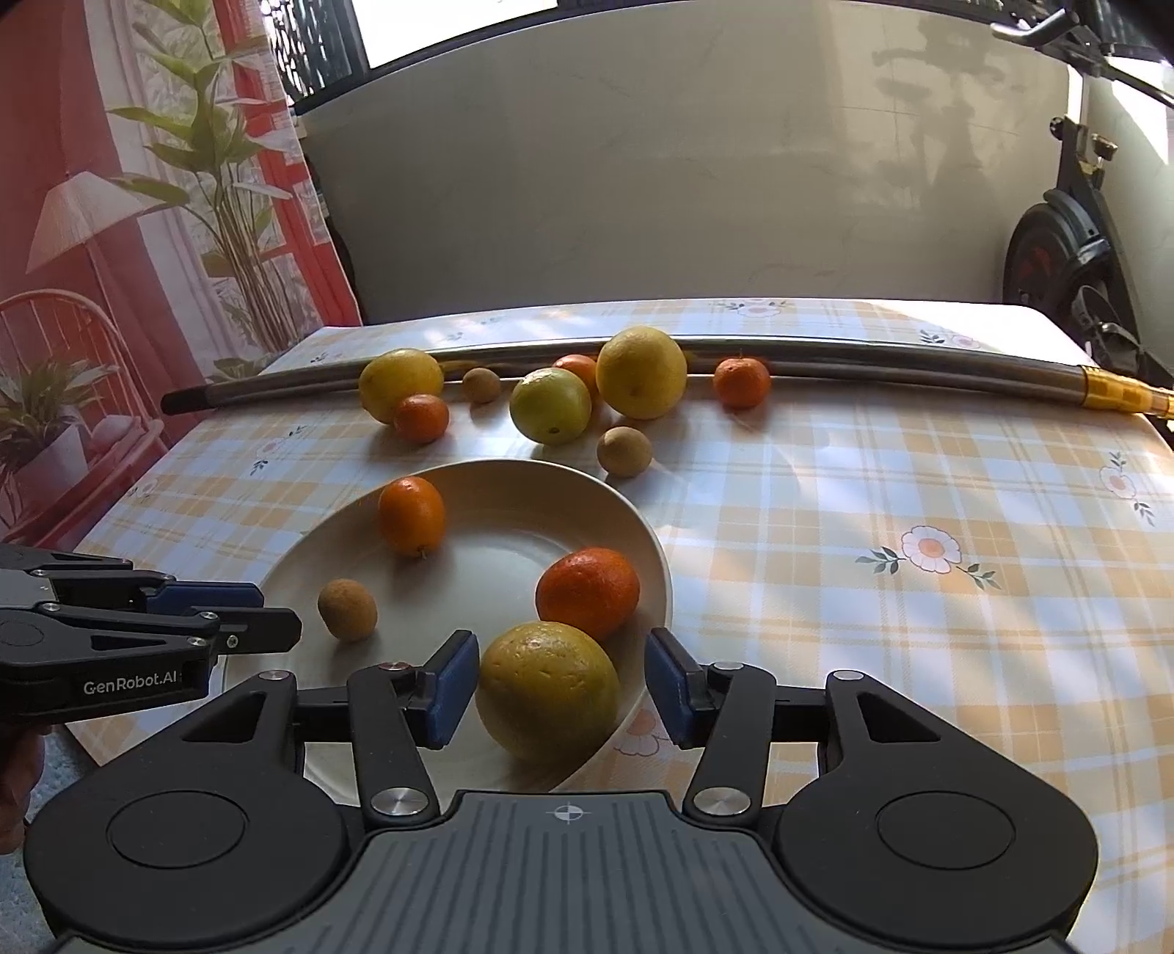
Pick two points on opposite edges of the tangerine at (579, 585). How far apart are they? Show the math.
Physical size ≈ 3.6 cm
Edges: (544, 572), (637, 607)
Size in pixels = √((637 − 544)² + (607 − 572)²) = 99 px
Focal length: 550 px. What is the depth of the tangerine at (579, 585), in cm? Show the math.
Distance from the camera = focal length × physical size ÷ size in pixels = 550 × 3.6 ÷ 99 = 20.0 cm
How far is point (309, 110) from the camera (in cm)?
130.8
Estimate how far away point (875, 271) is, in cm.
117.3
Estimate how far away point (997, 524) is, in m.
0.210
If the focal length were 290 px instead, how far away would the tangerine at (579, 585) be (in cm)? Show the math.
Distance from the camera = focal length × physical size ÷ size in pixels = 290 × 3.6 ÷ 99 = 10.5 cm
